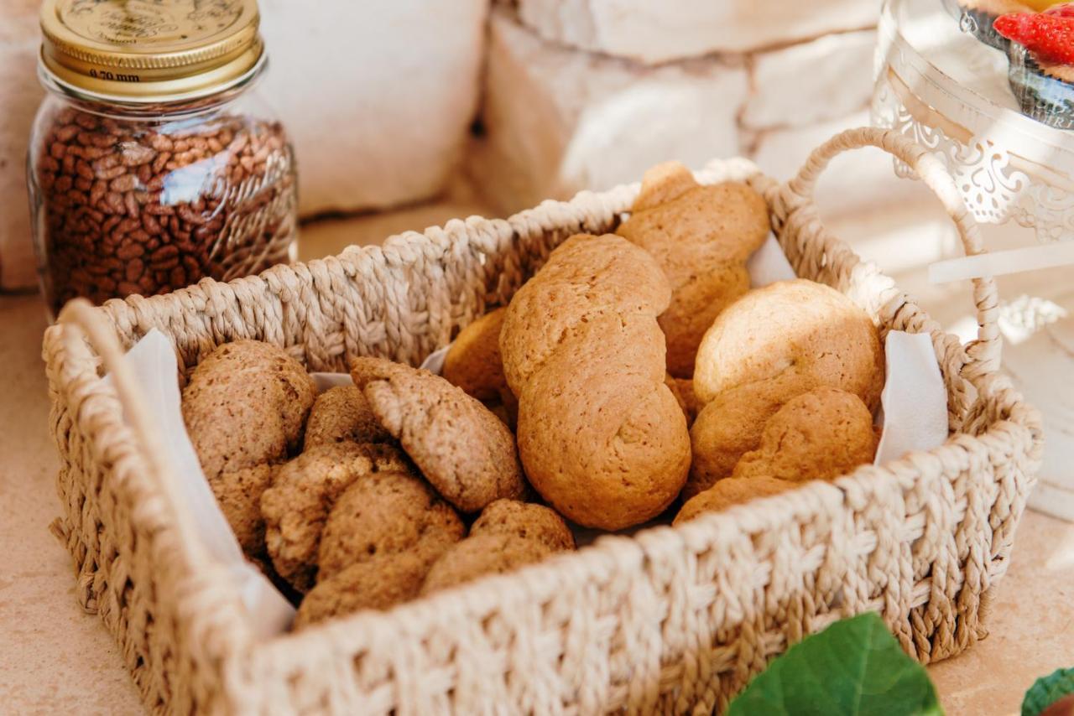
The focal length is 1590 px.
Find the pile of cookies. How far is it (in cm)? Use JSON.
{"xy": [548, 412], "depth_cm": 50.0}
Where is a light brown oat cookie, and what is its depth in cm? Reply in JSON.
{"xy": [696, 250], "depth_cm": 56.5}
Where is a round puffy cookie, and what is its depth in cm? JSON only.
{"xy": [793, 344], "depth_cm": 52.1}
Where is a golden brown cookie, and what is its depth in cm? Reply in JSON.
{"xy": [595, 383], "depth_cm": 50.0}
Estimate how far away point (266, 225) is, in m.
0.578
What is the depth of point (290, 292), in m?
0.535
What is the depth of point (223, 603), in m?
0.401
